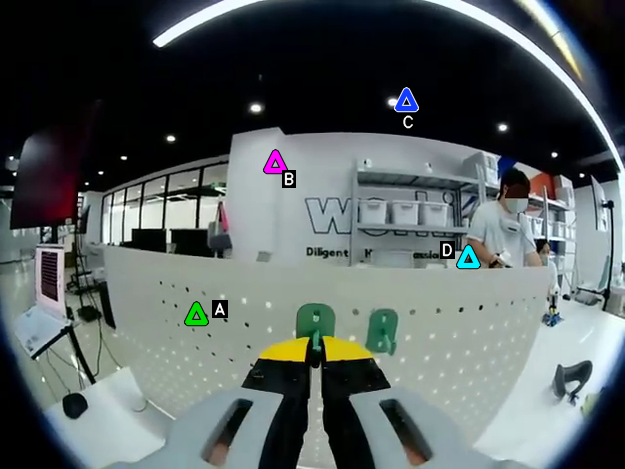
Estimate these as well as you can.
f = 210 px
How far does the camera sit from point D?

2.16 m.

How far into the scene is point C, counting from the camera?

2.03 m.

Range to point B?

2.46 m.

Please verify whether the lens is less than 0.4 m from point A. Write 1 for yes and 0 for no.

1

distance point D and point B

2.79 m.

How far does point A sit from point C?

2.98 m.

